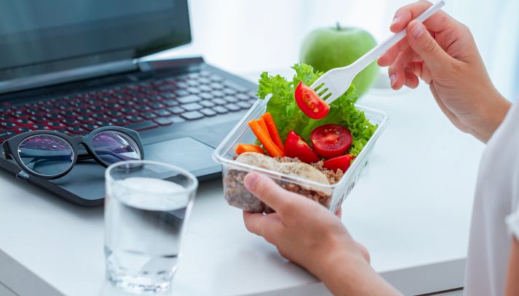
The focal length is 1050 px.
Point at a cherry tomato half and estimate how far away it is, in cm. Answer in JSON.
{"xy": [330, 140], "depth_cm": 99.2}
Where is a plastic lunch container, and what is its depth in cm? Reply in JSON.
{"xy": [284, 180], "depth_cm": 90.4}
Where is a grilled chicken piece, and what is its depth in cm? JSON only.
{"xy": [283, 166], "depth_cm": 92.0}
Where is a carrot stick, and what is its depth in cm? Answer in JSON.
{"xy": [273, 130], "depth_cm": 100.1}
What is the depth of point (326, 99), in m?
1.01
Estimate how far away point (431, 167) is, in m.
1.16
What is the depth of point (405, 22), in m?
1.07
